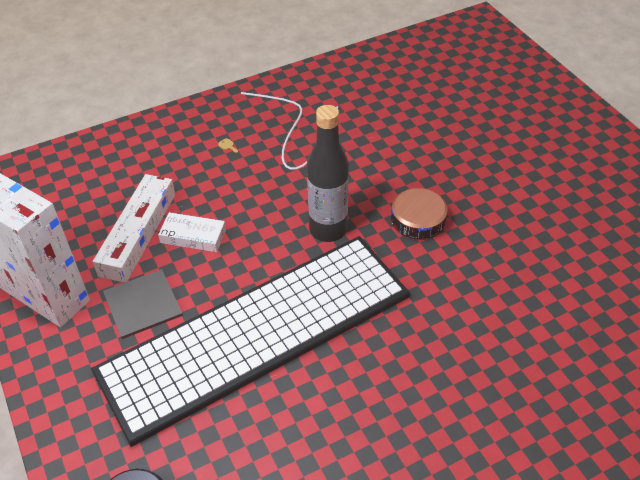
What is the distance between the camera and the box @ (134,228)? Around 1178 millimetres.
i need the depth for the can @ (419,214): Around 1192 millimetres.
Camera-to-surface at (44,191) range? Around 1284 millimetres.
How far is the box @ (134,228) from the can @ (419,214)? Around 431 millimetres.
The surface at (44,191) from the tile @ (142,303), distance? Around 306 millimetres.
